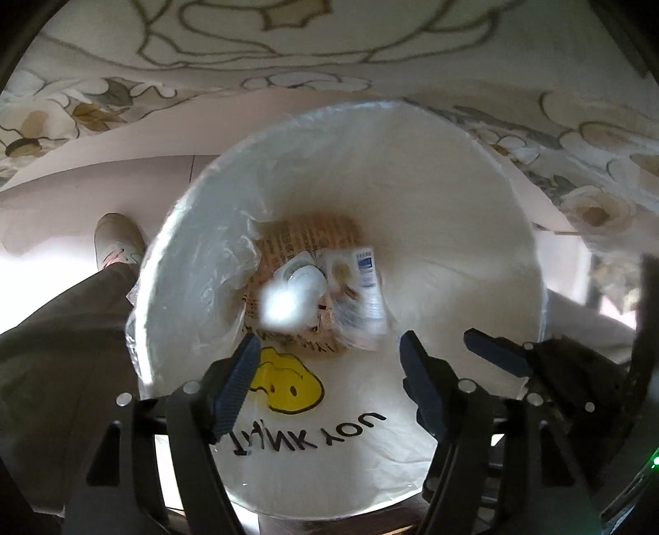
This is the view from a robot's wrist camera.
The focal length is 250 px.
What is the depth value of point (x=307, y=369) in centimetres?
28.9
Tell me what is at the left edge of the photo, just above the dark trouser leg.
It is a person's foot in a light-coloured shoe.
camera to the point @ (x=288, y=301) distance pls
Answer in centimetres.
31.6
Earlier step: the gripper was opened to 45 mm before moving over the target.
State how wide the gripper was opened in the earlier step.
The gripper was opened to 45 mm.
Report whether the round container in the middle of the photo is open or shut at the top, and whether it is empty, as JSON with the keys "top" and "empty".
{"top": "open", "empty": false}
Give the depth of the yellow smiley @ (x=288, y=383) relative to the camera. Answer in centimetres.
25.0
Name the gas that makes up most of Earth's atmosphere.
Nitrogen makes up most of Earth's atmosphere.
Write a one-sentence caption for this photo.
A black gripper hovers over a plastic-lined bin with a few pieces of rubbish at the bottom.
